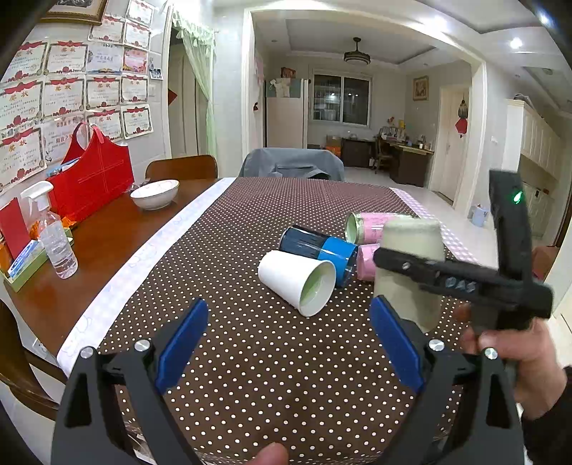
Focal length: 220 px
narrower than 0.031 m, the white paper cup seen at (297, 281)?
Answer:
No.
closer one? the dark blue cup seen at (318, 249) / the white paper cup seen at (297, 281)
Answer in a sentence.
Answer:
The white paper cup is in front.
I need the actual distance from the dotted brown tablecloth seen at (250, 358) to the white paper cup seen at (297, 281), not the on-screen one. Tell me briefly.
Answer:
approx 0.102 m
How far is the dotted brown tablecloth from me, looking through this camera? Answer in a sentence.
Answer:
The camera is 0.214 m from the dotted brown tablecloth.
What's the physical length of the white paper cup seen at (297, 281)? Tell me briefly.
Answer:
Somewhere around 0.104 m.
